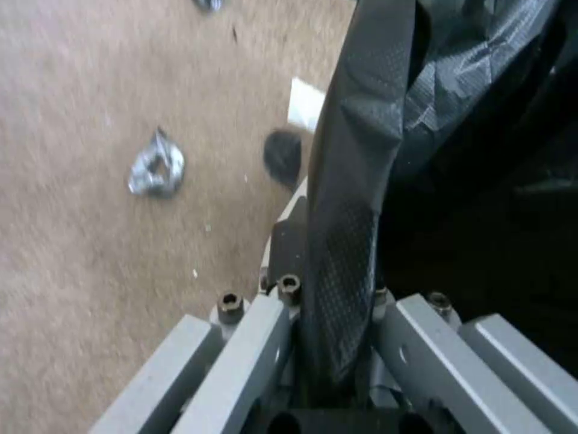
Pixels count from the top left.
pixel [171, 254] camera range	13 inches
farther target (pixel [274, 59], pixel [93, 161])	Pixel [274, 59]
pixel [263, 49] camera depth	16 inches
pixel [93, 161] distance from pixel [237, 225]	6 inches
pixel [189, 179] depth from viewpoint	13 inches
